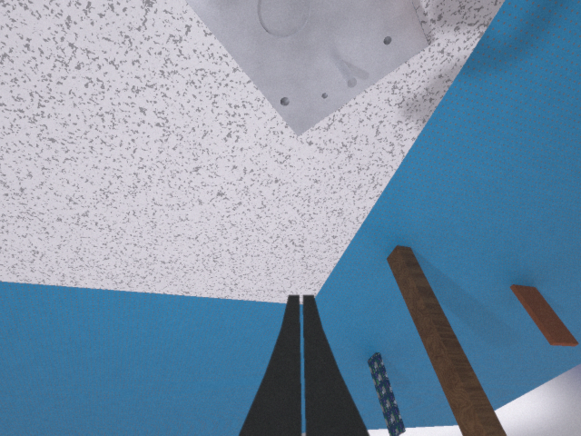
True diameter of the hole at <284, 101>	8 millimeters
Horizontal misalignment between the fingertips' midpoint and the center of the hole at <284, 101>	53 millimeters
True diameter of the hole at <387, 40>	6 millimeters
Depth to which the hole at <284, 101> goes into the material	8 millimeters
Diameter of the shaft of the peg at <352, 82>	7 millimeters
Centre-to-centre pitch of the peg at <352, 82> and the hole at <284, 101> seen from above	52 millimeters
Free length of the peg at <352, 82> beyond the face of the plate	37 millimeters
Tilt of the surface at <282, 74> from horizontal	0°
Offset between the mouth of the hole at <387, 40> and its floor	9 millimeters
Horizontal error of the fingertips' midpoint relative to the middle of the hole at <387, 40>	103 millimeters
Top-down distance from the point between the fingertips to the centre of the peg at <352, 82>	70 millimeters
